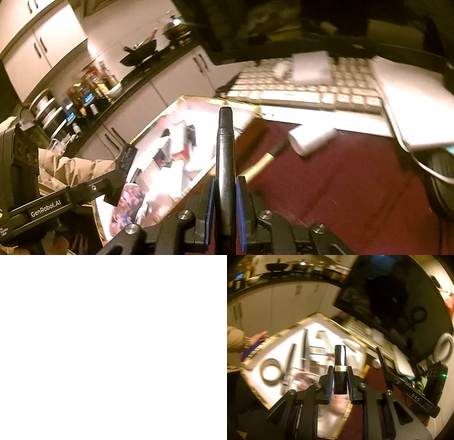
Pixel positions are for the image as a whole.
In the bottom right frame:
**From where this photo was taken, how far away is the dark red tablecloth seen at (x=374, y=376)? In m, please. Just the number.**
0.286

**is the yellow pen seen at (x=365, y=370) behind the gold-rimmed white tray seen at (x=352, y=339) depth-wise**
No

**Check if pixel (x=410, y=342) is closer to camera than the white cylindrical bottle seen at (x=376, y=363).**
No

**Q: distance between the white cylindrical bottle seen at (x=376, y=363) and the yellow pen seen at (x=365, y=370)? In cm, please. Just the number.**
5.7

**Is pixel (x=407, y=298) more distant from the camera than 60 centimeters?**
No

